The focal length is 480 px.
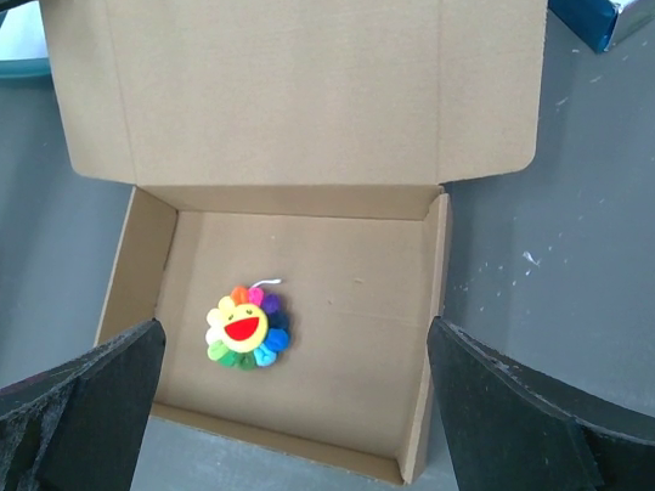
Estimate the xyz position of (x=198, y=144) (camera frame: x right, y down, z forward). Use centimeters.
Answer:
(-9.9, -7.8, 36.4)

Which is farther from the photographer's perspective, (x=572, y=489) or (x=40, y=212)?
(x=40, y=212)

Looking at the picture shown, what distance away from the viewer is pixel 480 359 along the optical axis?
111mm

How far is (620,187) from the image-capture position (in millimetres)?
335

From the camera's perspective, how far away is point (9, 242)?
526mm

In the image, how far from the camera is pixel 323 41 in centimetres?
31.0

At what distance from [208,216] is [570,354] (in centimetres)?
31.5

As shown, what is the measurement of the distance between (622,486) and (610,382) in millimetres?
290

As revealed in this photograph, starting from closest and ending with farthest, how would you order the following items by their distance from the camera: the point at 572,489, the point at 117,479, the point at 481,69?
the point at 572,489 < the point at 117,479 < the point at 481,69

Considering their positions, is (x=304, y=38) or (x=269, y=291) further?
(x=269, y=291)

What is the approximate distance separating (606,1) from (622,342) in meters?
0.228

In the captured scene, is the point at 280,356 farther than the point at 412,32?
Yes

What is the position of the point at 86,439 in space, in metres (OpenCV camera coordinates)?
(-0.049, 0.039, 0.093)

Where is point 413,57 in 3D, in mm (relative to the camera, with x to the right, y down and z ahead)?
(51, -112, 291)

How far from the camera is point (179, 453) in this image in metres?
0.390

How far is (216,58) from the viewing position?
1.115ft

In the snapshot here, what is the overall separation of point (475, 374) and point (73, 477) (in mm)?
88

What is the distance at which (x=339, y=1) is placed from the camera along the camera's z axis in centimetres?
30.0

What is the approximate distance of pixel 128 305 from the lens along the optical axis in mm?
403

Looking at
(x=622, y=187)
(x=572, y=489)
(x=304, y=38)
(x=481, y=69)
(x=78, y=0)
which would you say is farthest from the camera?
(x=78, y=0)

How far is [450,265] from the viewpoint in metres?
0.359

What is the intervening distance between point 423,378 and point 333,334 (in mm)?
101

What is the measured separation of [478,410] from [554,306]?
25.1 centimetres
